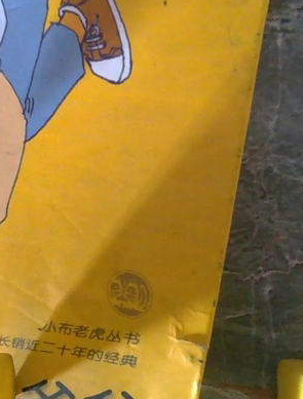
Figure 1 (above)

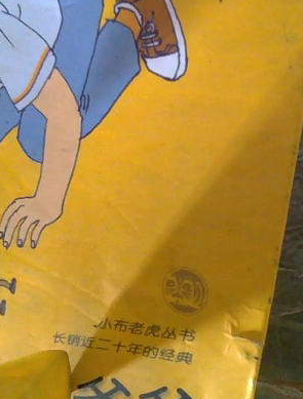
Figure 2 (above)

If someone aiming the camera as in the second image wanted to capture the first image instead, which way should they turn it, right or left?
right
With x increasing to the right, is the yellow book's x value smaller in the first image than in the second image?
yes
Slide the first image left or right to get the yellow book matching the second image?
right
